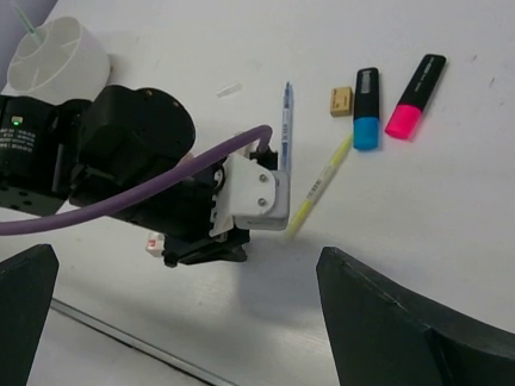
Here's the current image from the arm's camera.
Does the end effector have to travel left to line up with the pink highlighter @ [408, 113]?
No.
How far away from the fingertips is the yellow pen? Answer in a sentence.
The gap between the jaw tips and the yellow pen is about 15.5in.
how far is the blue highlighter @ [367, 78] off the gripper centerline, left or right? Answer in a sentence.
The left-right offset of the blue highlighter @ [367, 78] with respect to the end effector is 7.4in to the right.
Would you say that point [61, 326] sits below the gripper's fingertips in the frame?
Yes.
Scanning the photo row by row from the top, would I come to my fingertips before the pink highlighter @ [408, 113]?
No.
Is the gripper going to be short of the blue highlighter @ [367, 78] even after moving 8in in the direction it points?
Yes.
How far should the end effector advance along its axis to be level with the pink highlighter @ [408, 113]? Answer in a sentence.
The forward distance from the fingertips along the approach axis to the pink highlighter @ [408, 113] is 11.6in.
